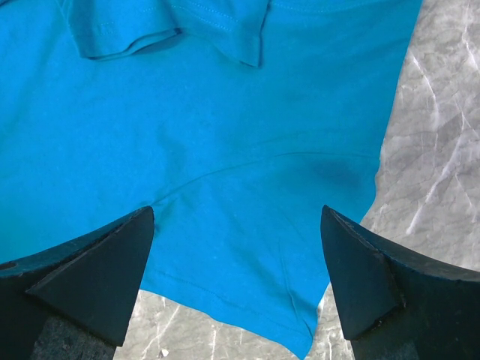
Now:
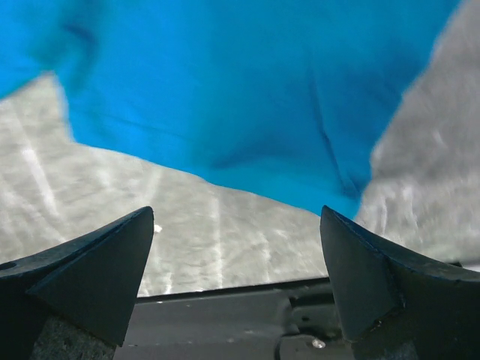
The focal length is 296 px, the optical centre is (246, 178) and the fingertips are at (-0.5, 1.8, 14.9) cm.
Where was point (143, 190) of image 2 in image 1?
[162, 321]
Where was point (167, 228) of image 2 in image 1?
[173, 352]
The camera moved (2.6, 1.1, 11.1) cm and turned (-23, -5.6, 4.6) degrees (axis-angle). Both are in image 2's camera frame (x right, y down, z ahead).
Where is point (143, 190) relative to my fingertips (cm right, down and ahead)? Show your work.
Same point in image 1: (162, 321)
Lens distortion: small
Without the rotation = (162, 321) rotated by (23, 5.6, -4.6) degrees = (205, 195)
Parallax in x = 205 - 143 = 62 px
Pixels from centre = 205 - 246 = -41 px
Depth = (focal length * move right - pixels from centre * move ahead) / parallax = (296 * 2.6 - (-41) * 11.1) / 62 = (769.6 - (-455.1)) / 62 = 1224.7 / 62 = 19.8 cm
Right of the camera = (x - centre x) * depth / focal length = (143 - 246) * 19.8 / 296 = -6.9 cm
Down from the camera = (y - centre y) * depth / focal length = (190 - 178) * 19.8 / 296 = 0.8 cm
Offset = (right, down, depth) - fingertips = (-6.9, 0.8, 19.8) - (-0.5, 1.8, 14.9) = (-6.4, -1.0, 4.9) cm
Between the fingers? no
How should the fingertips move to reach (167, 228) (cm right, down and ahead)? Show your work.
Same point in image 1: (173, 352)
Lens distortion: small
Without the rotation = (173, 352) rotated by (23, 5.6, -4.6) degrees = (219, 219)
Parallax in x = 219 - 167 = 52 px
Pixels from centre = 219 - 246 = -27 px
Depth = (focal length * move right - pixels from centre * move ahead) / parallax = (296 * 2.6 - (-27) * 11.1) / 52 = (769.6 - (-299.7)) / 52 = 1069.3 / 52 = 20.6 cm
Right of the camera = (x - centre x) * depth / focal length = (167 - 246) * 20.6 / 296 = -5.5 cm
Down from the camera = (y - centre y) * depth / focal length = (228 - 178) * 20.6 / 296 = 3.5 cm
Offset = (right, down, depth) - fingertips = (-5.5, 3.5, 20.6) - (-0.5, 1.8, 14.9) = (-5.0, 1.7, 5.7) cm
Between the fingers? no
